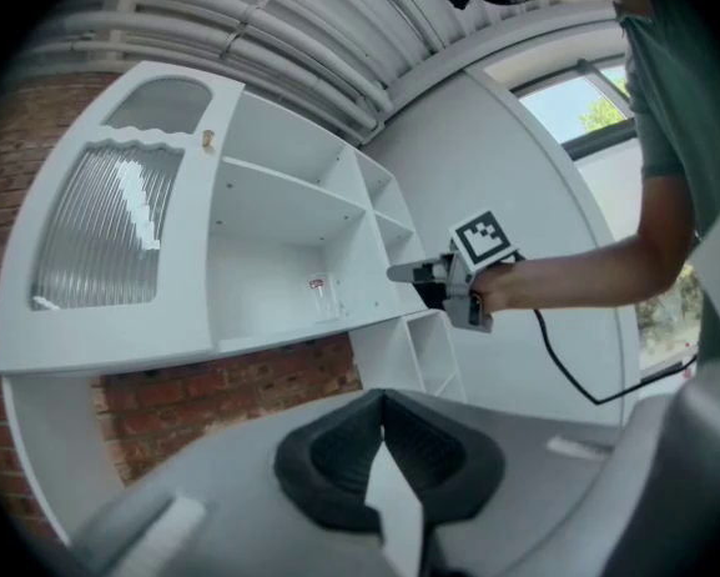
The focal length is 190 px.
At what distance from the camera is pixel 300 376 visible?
1.795 feet

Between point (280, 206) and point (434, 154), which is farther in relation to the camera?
point (434, 154)

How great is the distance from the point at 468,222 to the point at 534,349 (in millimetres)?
871

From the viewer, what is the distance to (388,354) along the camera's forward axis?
516 millimetres

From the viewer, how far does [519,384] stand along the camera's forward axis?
662 millimetres

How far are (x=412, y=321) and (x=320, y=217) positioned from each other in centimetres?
53.2

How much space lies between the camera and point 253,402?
42.9 cm

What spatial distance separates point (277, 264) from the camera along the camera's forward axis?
55.2 cm

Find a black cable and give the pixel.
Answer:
(563, 367)

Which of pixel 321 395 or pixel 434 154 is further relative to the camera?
pixel 434 154

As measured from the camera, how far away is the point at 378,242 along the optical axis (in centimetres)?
52.9

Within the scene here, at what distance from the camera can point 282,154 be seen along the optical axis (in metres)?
0.584

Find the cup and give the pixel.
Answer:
[327, 297]

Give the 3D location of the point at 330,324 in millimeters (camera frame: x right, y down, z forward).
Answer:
(-54, 63, 332)

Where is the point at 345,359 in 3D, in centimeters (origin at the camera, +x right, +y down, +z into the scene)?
(-5.9, 26.7, 68.6)

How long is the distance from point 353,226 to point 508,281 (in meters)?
0.476

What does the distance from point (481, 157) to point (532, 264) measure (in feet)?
3.357

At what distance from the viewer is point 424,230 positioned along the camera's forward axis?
1023mm

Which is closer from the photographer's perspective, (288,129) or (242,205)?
(242,205)
